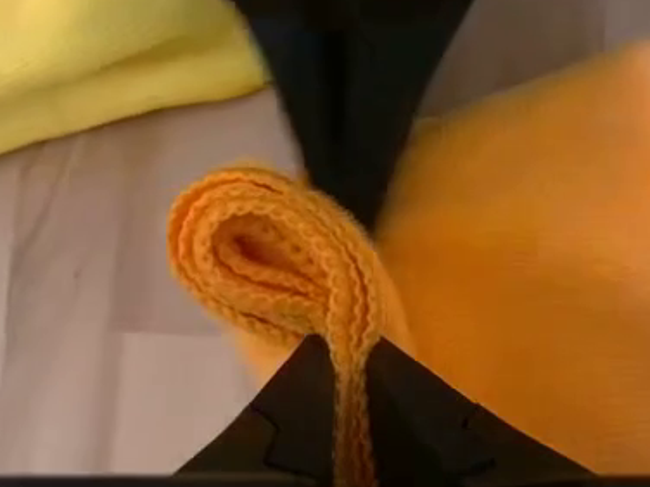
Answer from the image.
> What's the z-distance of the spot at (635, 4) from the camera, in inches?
Close to 6 in.
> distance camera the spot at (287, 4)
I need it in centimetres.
Its depth is about 11 cm.
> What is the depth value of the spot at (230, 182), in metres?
About 0.11 m from the camera.
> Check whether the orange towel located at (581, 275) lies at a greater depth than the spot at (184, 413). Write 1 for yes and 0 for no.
0
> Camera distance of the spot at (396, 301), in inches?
The camera is 4 in from the spot at (396, 301).
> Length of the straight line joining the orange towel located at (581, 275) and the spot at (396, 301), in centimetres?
Approximately 4 cm.
